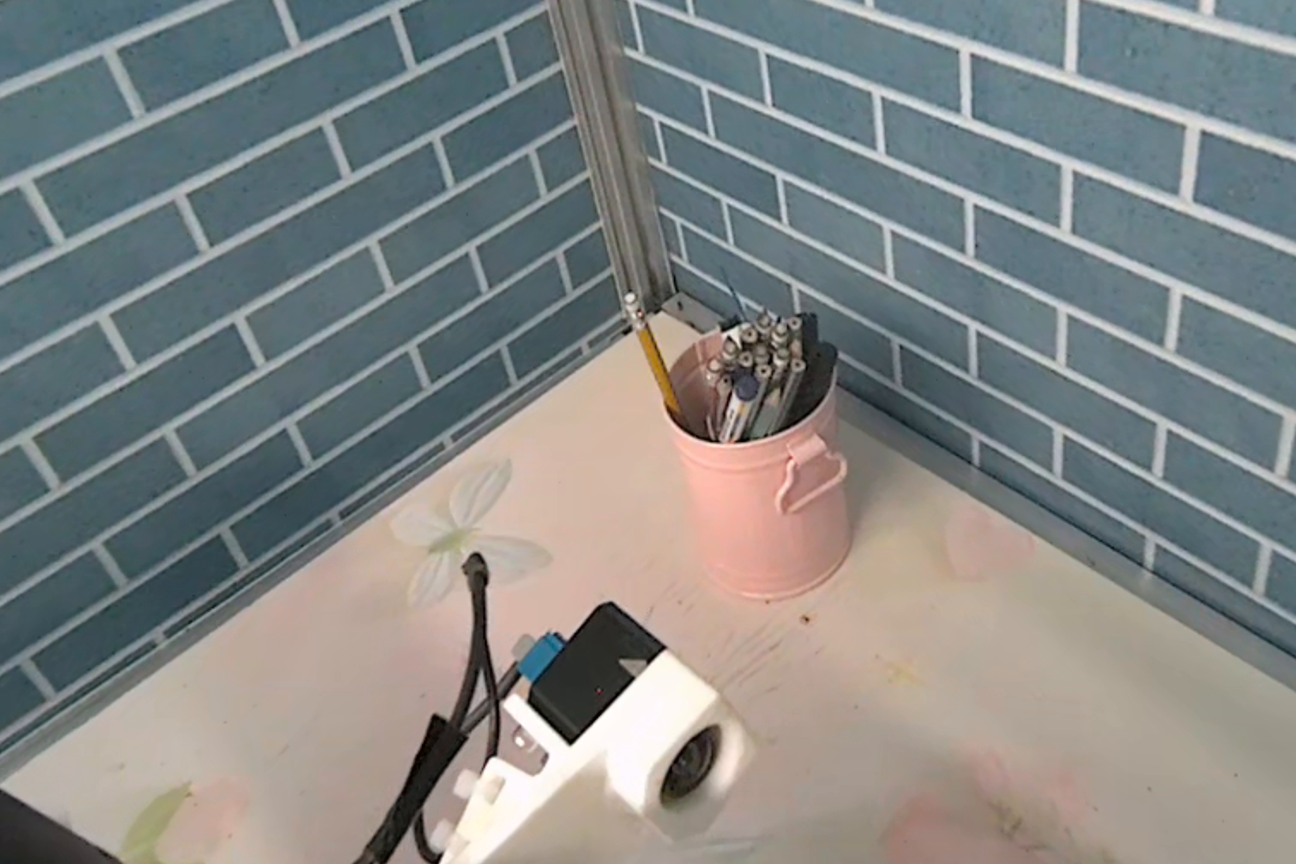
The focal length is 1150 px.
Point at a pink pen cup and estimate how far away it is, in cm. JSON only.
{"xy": [763, 486], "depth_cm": 60.0}
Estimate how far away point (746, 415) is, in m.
0.557
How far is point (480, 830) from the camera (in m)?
0.264
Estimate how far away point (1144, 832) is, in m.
0.539
